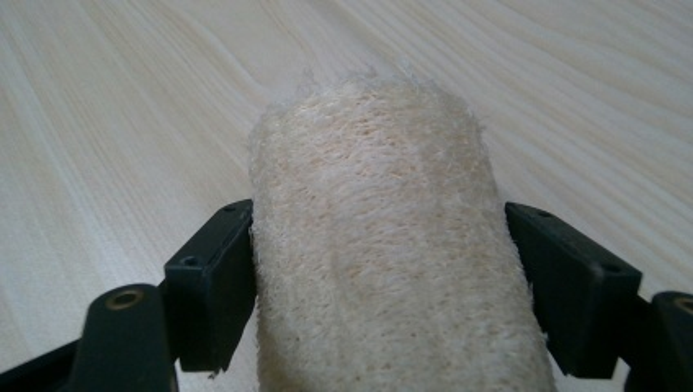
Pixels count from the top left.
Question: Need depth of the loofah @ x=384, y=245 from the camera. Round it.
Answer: ~3 inches.

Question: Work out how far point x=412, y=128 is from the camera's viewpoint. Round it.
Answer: ~3 inches.

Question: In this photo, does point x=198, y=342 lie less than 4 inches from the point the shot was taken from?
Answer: Yes.

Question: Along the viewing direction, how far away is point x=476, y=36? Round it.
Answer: ~7 inches.

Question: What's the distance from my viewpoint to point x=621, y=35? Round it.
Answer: ~7 inches.

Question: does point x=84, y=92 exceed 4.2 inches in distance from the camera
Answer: Yes.

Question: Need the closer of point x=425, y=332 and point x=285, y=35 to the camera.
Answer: Point x=425, y=332.

